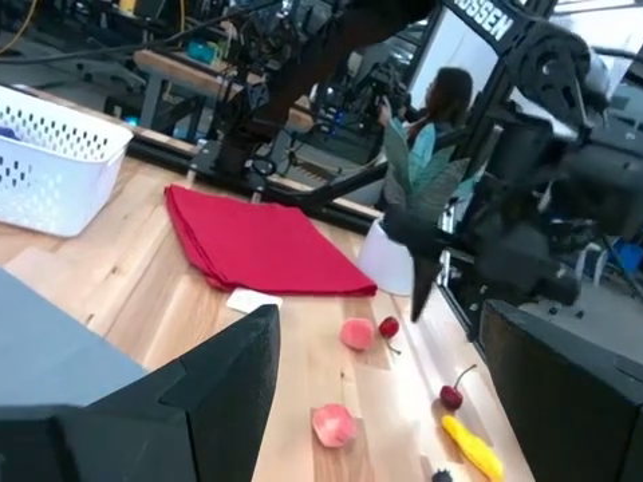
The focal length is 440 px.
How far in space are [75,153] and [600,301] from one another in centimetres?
478.4

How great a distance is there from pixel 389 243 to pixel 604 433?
1.698 feet

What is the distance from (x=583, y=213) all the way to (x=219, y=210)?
0.438 metres

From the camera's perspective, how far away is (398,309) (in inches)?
21.93

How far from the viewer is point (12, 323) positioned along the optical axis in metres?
0.306

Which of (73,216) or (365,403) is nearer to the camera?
(365,403)

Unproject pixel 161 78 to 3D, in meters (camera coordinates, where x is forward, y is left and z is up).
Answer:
(1.833, 0.665, 0.678)

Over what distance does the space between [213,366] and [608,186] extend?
1.100 ft

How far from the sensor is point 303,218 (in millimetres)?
697

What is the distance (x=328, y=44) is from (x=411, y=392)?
434 mm

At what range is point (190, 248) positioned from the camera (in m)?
0.488

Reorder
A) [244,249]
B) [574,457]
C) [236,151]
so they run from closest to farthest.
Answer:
[574,457] < [244,249] < [236,151]

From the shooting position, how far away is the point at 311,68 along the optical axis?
0.595 m

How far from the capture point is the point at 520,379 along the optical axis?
3.36 inches

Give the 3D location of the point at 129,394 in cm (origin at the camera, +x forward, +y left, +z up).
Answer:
(6.3, 2.8, -2.2)

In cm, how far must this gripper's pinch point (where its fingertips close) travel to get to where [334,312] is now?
38.5

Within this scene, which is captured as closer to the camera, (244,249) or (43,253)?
(43,253)

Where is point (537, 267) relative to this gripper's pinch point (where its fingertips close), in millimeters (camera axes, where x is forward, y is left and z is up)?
(221, -154, 0)

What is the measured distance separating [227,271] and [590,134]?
356 mm

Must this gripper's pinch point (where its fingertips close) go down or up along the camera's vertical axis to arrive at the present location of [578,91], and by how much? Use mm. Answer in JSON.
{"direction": "up", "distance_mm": 136}

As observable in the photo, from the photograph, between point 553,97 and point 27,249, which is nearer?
point 553,97

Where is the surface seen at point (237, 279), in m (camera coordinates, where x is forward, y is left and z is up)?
(0.458, 0.087, -0.040)

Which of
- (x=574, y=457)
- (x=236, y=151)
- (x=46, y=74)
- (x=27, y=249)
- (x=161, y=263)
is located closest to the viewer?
(x=574, y=457)

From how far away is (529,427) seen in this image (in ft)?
0.269

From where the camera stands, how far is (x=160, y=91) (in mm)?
1876

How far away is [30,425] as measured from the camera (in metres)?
0.036

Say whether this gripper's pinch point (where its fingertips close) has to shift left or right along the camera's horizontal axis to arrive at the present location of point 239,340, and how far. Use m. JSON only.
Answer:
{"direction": "left", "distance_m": 0.030}
